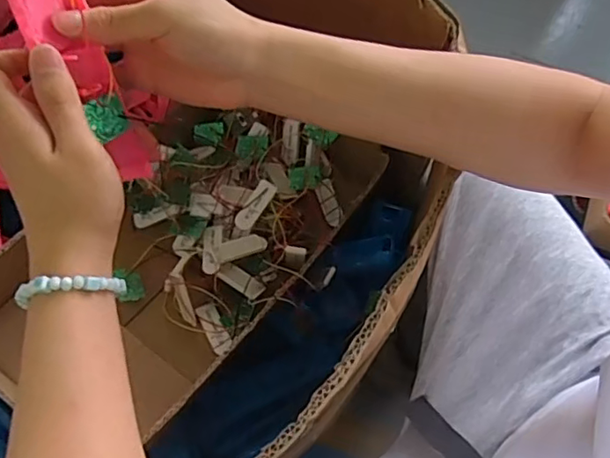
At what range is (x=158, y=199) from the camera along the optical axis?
58.9 centimetres

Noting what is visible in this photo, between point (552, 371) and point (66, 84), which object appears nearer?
point (66, 84)

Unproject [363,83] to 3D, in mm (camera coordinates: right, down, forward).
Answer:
(37, -91, 355)

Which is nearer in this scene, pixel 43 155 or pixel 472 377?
pixel 43 155

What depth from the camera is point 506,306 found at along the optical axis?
0.528m

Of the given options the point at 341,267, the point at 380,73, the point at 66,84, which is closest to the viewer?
the point at 66,84

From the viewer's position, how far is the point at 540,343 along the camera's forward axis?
50.1 centimetres

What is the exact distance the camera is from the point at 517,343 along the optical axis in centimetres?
50.8

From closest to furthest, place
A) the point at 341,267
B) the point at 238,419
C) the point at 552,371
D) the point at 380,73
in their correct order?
the point at 380,73 < the point at 552,371 < the point at 238,419 < the point at 341,267

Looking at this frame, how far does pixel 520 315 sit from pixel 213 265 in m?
0.299

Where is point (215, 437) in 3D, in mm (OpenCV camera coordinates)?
(-87, 203, 563)

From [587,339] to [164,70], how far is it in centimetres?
40.4

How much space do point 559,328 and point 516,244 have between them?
3.53 inches

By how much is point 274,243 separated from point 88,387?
0.306m

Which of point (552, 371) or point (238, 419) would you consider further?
point (238, 419)

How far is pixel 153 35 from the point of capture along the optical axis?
327 mm

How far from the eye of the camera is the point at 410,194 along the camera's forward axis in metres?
0.638

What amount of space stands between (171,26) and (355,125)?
0.419ft

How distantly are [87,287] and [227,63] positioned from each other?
151 millimetres

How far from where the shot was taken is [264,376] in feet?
1.930

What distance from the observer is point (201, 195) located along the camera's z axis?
0.614 meters

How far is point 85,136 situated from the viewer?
31.5 centimetres

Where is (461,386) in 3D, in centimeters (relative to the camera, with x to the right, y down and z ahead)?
(13.9, 13.9, 50.7)
